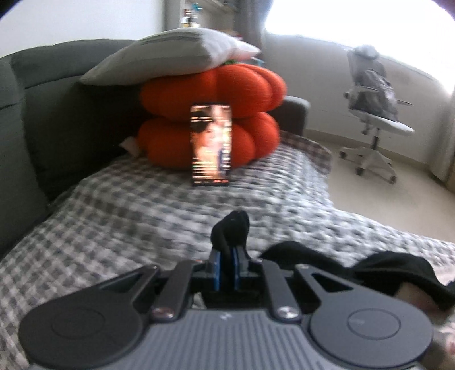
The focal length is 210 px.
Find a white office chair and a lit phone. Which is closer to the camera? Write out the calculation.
White office chair: pixel (375, 114), depth ~ 119.4 cm
Lit phone: pixel (210, 145), depth ~ 39.2 cm
Comparison: 39.2 < 119.4
Answer: lit phone
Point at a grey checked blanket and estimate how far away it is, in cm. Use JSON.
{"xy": [114, 205], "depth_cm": 33.1}
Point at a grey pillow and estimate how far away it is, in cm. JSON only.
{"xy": [171, 57], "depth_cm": 32.9}
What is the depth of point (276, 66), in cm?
175.4
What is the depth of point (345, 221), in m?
0.287
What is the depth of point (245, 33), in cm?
153.1
